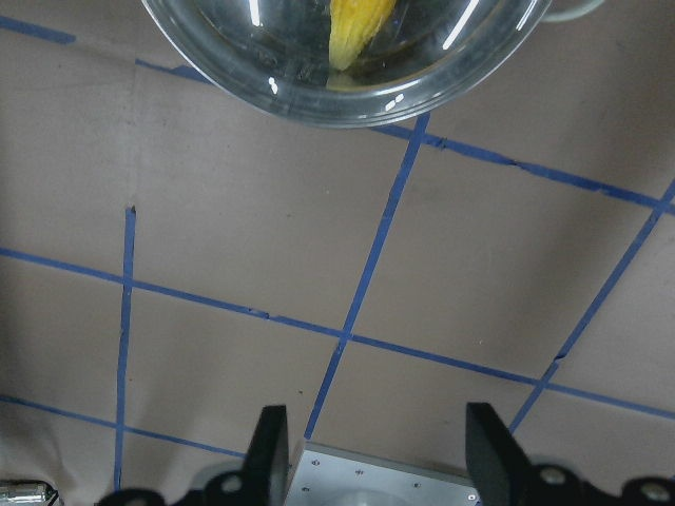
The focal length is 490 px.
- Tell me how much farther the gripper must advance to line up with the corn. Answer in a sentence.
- The forward distance from the fingertips along the tool axis to the corn is 18.1 centimetres.
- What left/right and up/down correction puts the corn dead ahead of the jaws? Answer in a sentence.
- Getting the TCP in line with the corn takes 0.1 centimetres left and 19.0 centimetres up.
